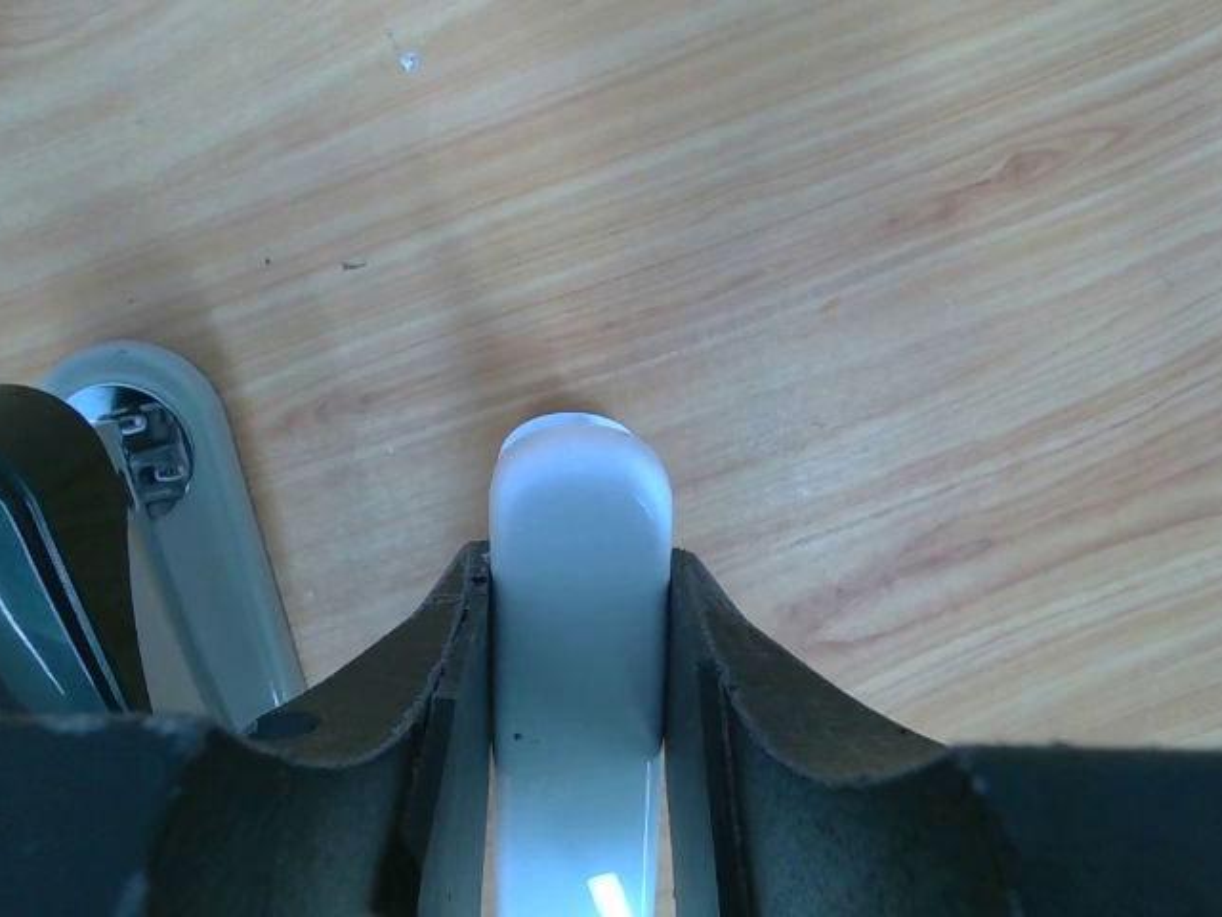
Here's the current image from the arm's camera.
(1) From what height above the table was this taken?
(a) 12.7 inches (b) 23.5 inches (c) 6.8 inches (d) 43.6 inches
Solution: c
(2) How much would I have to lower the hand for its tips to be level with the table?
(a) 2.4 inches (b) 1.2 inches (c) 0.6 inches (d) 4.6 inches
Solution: b
